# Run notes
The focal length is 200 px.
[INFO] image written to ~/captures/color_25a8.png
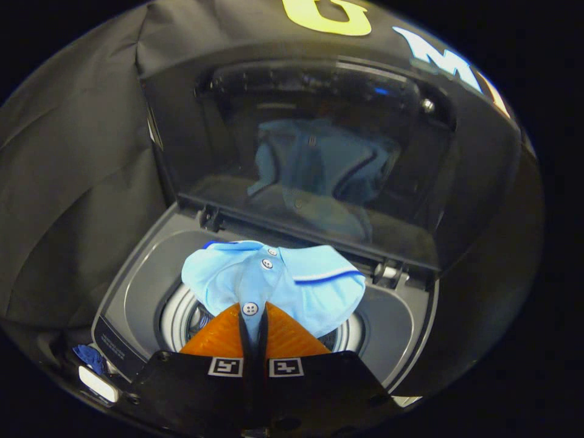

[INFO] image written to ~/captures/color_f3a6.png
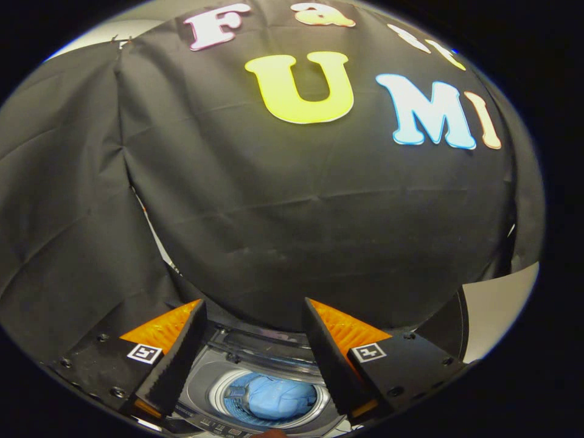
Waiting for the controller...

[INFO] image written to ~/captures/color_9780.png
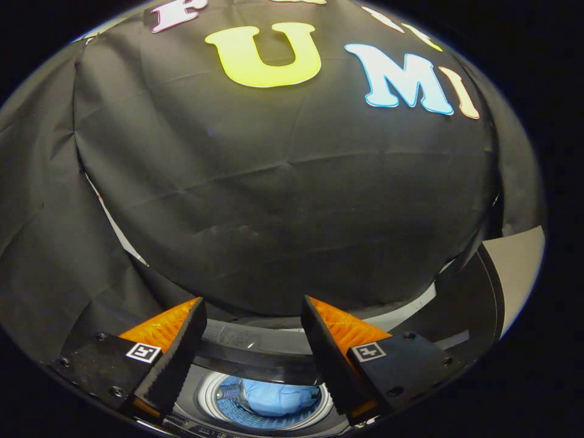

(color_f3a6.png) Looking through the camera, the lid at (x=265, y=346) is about 34.3 centimeters away.
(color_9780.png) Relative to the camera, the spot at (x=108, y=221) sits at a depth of 41.5 centimeters.
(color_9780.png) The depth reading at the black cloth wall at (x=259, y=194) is 60.0 centimeters.
